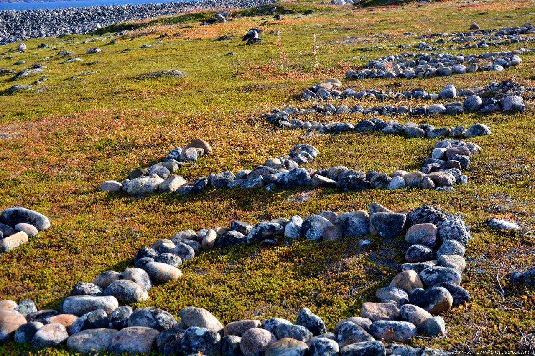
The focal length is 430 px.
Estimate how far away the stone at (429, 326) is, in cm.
566.0
